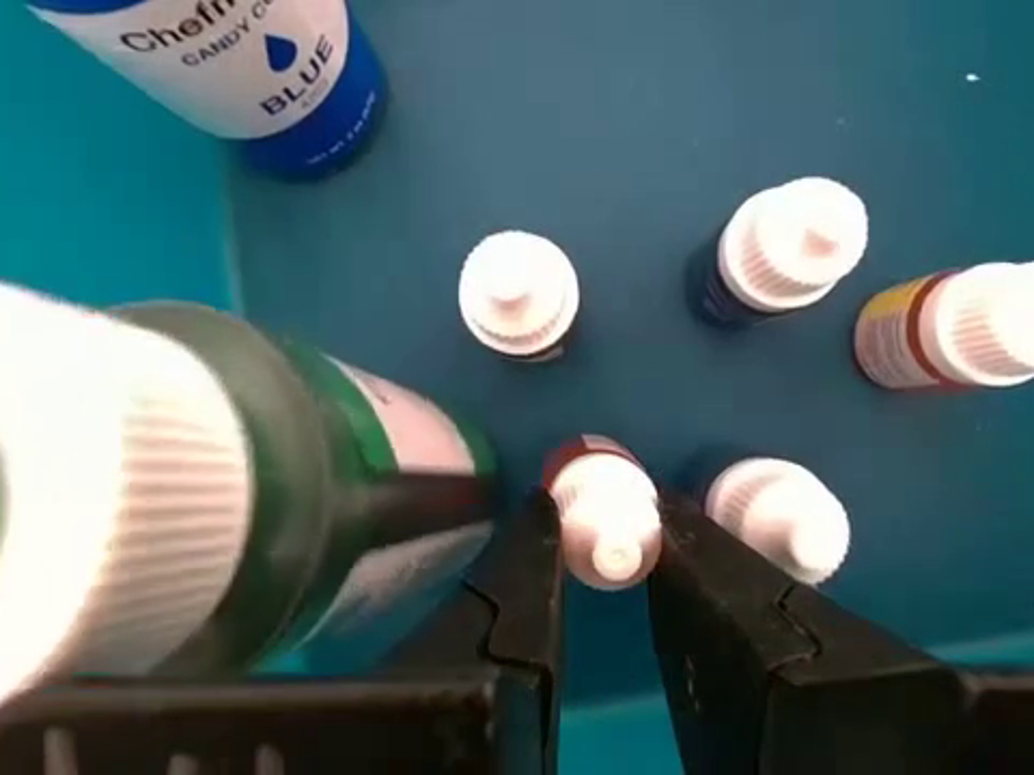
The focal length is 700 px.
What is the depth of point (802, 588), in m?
0.073
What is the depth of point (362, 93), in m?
0.126
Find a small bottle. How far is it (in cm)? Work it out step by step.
Pixel: (991, 323)
Opposite edges: (986, 263), (992, 386)
Size in pixels = sqrt((992 - 986)**2 + (386 - 263)**2) = 123 px
Real size ~ 1.8 cm
Depth = focal length * real size / size in pixels = 700 * 1.8 / 123 = 10.2 cm
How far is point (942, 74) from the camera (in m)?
0.131
